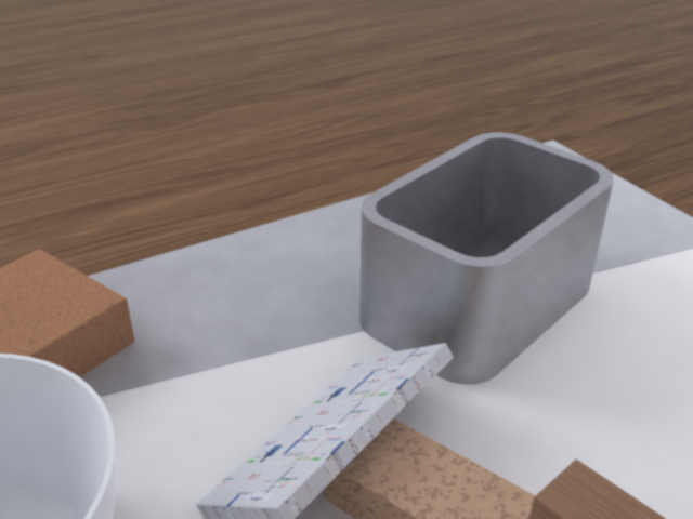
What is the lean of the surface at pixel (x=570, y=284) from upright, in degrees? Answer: 0°.
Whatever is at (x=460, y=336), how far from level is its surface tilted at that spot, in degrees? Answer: 90°.
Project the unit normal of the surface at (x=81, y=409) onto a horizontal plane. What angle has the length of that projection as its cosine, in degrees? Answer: 9°.
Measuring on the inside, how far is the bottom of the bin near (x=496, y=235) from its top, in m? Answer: 0.079 metres.
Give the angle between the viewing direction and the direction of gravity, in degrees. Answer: 55°.
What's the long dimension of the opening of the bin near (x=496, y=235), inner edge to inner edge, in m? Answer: 0.144 metres.
